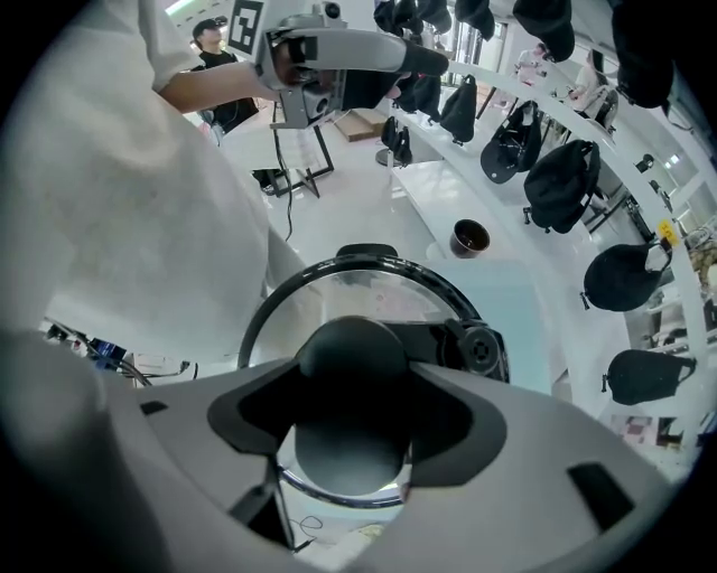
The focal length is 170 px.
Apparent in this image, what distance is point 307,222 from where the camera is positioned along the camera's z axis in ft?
4.463

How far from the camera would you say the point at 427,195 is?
111.3 cm

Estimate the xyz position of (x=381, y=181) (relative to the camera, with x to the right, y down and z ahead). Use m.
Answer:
(0.240, -0.952, 1.467)

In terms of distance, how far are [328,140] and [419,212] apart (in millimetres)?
1843

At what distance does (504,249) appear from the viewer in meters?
0.880

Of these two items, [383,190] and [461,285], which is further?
[383,190]

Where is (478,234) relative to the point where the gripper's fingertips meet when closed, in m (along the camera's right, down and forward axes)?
(0.700, -0.319, 0.708)

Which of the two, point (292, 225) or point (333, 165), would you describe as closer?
point (292, 225)

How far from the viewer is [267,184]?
150.6cm

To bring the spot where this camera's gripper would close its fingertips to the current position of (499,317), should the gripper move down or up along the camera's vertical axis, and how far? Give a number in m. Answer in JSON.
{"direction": "down", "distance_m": 0.034}

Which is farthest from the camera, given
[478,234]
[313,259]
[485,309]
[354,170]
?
[354,170]

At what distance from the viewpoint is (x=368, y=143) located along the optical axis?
1780 mm

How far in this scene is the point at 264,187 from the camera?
1527 mm

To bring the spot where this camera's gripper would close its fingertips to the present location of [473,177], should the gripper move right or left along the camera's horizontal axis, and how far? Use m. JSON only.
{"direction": "right", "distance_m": 0.478}

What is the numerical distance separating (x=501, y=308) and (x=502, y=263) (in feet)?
0.435

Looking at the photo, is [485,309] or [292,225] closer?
[485,309]

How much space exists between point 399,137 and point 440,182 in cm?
51.4

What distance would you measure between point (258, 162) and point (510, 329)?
5.806 feet

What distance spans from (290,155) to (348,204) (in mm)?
613

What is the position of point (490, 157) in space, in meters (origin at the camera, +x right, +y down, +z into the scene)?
(0.452, -0.420, 0.402)

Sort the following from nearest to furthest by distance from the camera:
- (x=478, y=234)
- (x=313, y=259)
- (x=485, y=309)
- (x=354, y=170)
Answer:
(x=485, y=309) → (x=478, y=234) → (x=313, y=259) → (x=354, y=170)

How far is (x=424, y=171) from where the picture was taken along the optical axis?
1.220 m

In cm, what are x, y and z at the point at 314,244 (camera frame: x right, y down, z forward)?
(-32.7, -28.7, 127.5)

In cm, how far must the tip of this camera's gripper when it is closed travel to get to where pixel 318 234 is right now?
130.5

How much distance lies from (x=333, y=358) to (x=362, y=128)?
276.0 centimetres

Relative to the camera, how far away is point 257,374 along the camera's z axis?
2.90 inches

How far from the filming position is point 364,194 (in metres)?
1.420
